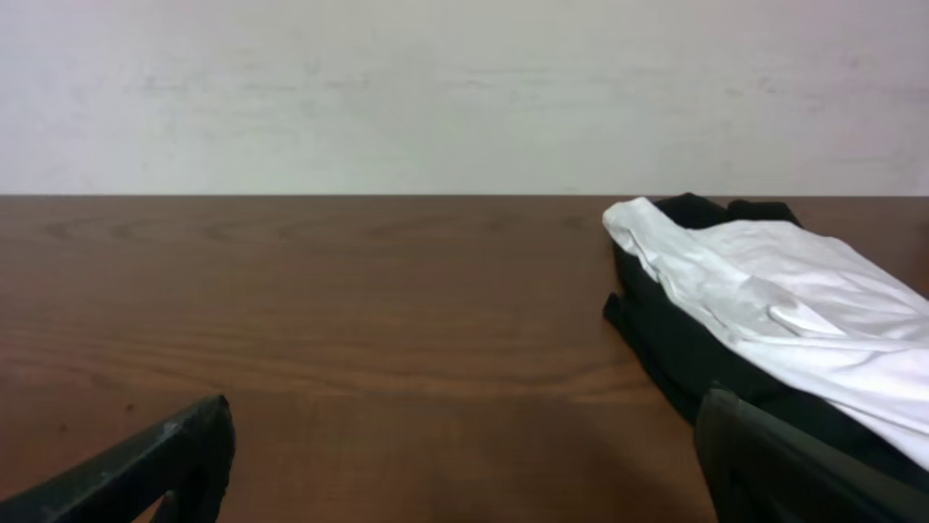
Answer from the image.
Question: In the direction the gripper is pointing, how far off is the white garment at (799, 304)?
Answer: 228 mm.

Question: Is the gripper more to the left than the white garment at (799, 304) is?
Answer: Yes.

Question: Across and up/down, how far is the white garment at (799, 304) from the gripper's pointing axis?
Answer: Right: 247 mm, then down: 101 mm.

